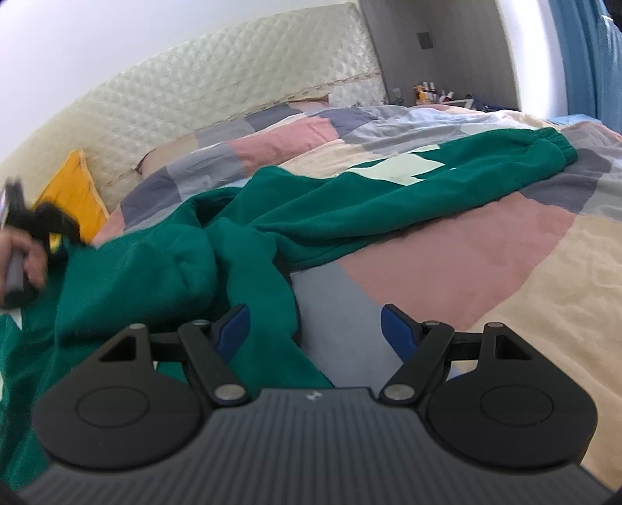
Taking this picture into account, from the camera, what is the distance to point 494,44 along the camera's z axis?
0.84 meters

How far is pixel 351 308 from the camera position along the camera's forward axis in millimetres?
232

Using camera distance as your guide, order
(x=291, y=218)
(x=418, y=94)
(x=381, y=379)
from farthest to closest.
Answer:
(x=418, y=94), (x=291, y=218), (x=381, y=379)

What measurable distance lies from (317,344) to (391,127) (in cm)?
60.3

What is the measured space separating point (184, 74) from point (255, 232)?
87.9 cm

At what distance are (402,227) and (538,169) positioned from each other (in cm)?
21.2

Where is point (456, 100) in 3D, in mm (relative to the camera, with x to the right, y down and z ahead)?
(687, -684, 1166)

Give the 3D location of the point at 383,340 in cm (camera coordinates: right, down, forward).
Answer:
(4.9, 7.1, 19.2)

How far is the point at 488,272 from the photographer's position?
0.697 ft

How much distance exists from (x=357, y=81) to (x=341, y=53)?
0.449ft

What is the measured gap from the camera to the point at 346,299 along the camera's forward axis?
9.62 inches

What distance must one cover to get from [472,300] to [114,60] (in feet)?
4.18

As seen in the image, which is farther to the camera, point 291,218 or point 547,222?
point 291,218

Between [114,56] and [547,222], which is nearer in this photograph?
[547,222]

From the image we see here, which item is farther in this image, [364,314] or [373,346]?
[364,314]

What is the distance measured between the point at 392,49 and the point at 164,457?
1.42m

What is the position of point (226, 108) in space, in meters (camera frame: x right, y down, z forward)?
(-0.314, -0.464, 0.906)

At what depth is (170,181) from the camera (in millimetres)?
628

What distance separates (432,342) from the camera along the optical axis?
78mm

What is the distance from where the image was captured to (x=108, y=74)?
0.74 metres

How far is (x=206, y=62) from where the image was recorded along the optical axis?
0.83 m

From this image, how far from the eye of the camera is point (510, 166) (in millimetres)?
305

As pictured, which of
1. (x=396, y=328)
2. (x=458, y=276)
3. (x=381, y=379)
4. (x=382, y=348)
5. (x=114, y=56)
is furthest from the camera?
(x=114, y=56)
